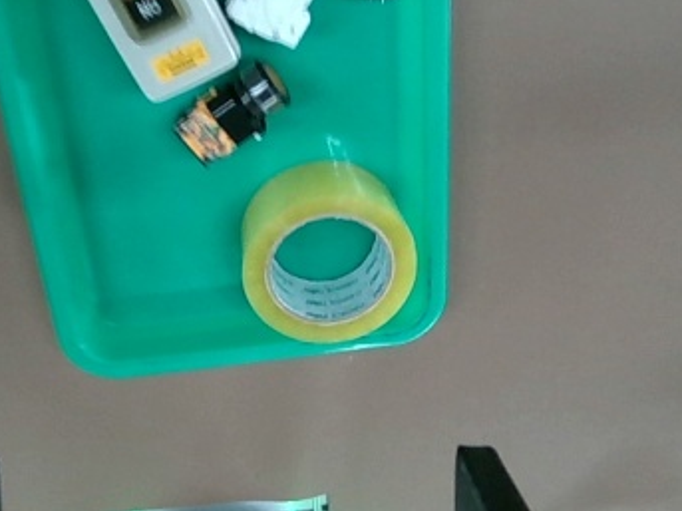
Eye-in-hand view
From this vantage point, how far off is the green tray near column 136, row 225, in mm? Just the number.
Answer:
512
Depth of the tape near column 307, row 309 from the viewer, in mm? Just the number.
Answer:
510
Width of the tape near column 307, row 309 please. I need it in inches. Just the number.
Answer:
4
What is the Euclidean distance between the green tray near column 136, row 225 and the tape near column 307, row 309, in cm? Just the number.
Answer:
13
